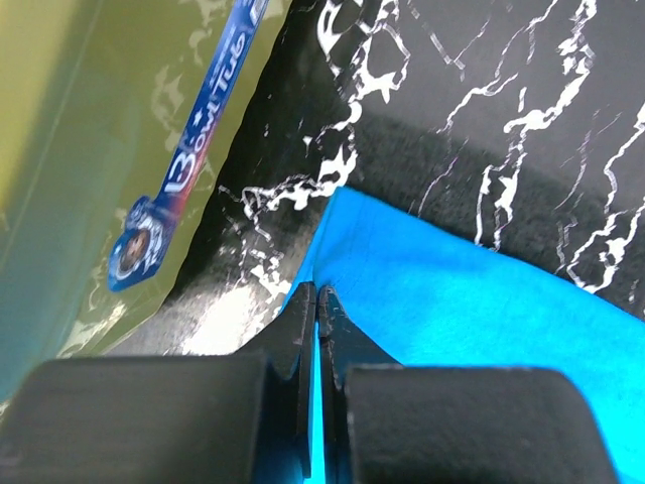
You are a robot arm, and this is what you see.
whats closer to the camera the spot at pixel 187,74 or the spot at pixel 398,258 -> the spot at pixel 187,74
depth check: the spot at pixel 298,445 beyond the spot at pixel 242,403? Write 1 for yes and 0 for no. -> 1
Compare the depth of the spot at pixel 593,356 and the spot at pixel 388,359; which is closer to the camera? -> the spot at pixel 388,359
